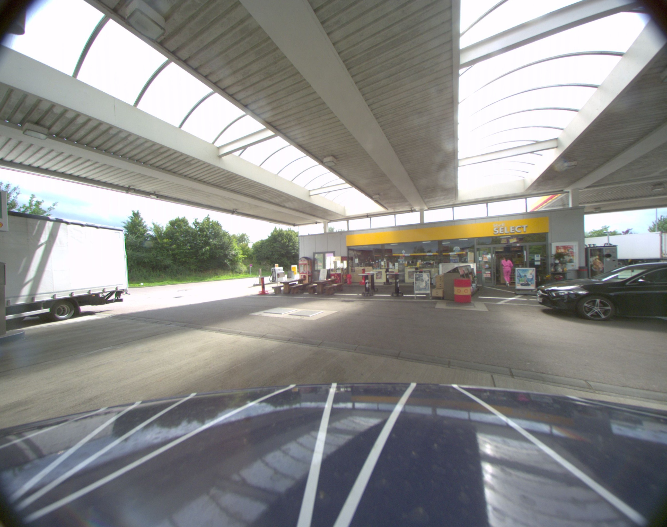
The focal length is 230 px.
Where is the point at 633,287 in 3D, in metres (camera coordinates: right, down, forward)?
(7.21, 0.52, 5.64)

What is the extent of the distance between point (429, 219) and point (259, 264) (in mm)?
31531

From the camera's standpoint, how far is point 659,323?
6.09m

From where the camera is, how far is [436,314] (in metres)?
7.59

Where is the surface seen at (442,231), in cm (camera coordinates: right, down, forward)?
(660, -214, 1434)

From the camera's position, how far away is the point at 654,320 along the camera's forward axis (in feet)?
18.1

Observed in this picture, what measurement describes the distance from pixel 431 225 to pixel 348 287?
21.9 ft

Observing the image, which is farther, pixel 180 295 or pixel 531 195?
pixel 180 295

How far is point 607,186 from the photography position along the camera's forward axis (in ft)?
36.8

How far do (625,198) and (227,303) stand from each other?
23.7 meters

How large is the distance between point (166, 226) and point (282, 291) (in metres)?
21.4

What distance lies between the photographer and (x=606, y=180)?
1030cm

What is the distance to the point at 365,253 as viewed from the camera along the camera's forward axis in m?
21.2

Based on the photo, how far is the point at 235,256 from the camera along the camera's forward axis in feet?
116

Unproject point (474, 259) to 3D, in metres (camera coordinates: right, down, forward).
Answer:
(8.14, -0.41, 13.69)

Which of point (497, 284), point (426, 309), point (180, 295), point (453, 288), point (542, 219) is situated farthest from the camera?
point (180, 295)

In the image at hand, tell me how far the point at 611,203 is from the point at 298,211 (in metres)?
19.3

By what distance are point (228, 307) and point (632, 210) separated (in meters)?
28.6

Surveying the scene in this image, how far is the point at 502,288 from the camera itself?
13058 millimetres

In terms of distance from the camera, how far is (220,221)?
34211 millimetres

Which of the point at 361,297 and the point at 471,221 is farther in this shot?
the point at 471,221

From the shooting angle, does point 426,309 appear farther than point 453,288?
No

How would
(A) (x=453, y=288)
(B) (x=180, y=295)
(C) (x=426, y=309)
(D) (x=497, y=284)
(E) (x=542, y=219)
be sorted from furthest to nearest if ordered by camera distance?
1. (B) (x=180, y=295)
2. (D) (x=497, y=284)
3. (E) (x=542, y=219)
4. (A) (x=453, y=288)
5. (C) (x=426, y=309)
